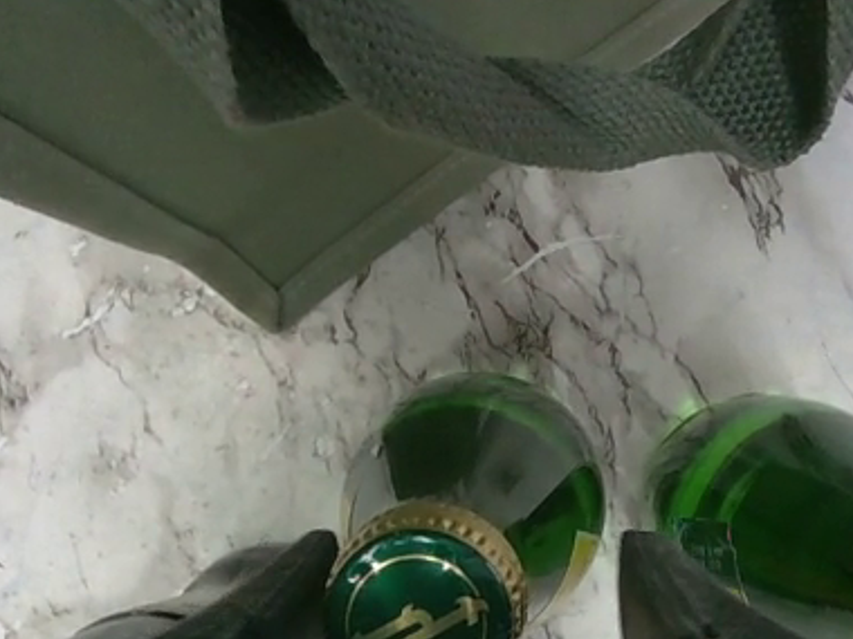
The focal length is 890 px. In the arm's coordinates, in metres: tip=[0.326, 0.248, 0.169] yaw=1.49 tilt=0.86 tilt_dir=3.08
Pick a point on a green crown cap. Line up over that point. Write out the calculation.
Green crown cap: pixel (429, 584)
Going straight down, the gripper lands at: (480, 545)
Gap right in the picture: about -0.005 m
Gap up in the picture: about 0.000 m
Picture right, in the arm's axes = (cos(yaw), sin(yaw)) = (cos(1.49), sin(1.49)) = (0.081, 0.997)
Picture up, in the arm's axes = (-sin(yaw), cos(yaw)) = (-0.997, 0.081)
Move = gap right * picture right + gap up * picture up = -0.005 * (0.081, 0.997) + 0.000 * (-0.997, 0.081) = (0.000, -0.005) m
New position = tip + move = (0.326, 0.248) + (0.000, -0.005) = (0.326, 0.243) m
Length of the move = sqrt(0.000^2 + (-0.005)^2) = 0.005 m
Lined up before moving (within 0.02 m)? 0.005 < 0.02, so yes
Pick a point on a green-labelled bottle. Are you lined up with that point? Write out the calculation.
Green-labelled bottle: pixel (789, 494)
Going straight down, the gripper lands at: (480, 545)
Gap right in the picture: about 0.061 m
Gap up in the picture: about 0.006 m
Picture right, in the arm's axes = (cos(yaw), sin(yaw)) = (cos(1.49), sin(1.49)) = (0.081, 0.997)
Picture up, in the arm's axes = (-sin(yaw), cos(yaw)) = (-0.997, 0.081)
Move = gap right * picture right + gap up * picture up = 0.061 * (0.081, 0.997) + 0.006 * (-0.997, 0.081) = (-0.001, 0.061) m
New position = tip + move = (0.326, 0.248) + (-0.001, 0.061) = (0.325, 0.309) m
Length of the move = sqrt((-0.001)^2 + 0.061^2) = 0.061 m
Lined up (within 0.02 m)? 0.061 >= 0.02, so no
